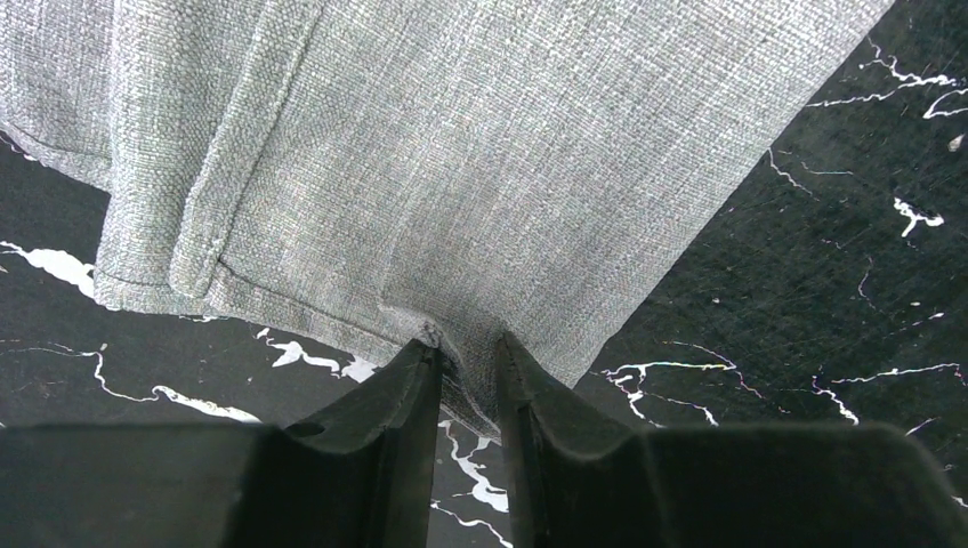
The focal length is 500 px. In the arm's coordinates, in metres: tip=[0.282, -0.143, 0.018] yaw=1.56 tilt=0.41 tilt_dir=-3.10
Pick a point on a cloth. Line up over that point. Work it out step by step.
Cloth: at (438, 171)
Going straight down, the gripper lands at: (467, 335)
Error right in the image ≈ -0.007 m
Error up in the image ≈ 0.051 m
Image right, in the arm's axes = (cos(yaw), sin(yaw)) = (cos(1.56), sin(1.56)) = (0.011, 1.000)
Image up, in the arm's axes = (-sin(yaw), cos(yaw)) = (-1.000, 0.011)
Move = error right × image right + error up × image up = -0.007 × (0.011, 1.000) + 0.051 × (-1.000, 0.011) = (-0.051, -0.006) m
Target = tip + move = (0.282, -0.143) + (-0.051, -0.006) = (0.231, -0.149) m
Distance to move = √((-0.051)² + (-0.006)²) = 0.051 m
Lined up already (within 0.02 m)? 0.051 ≥ 0.02, so no
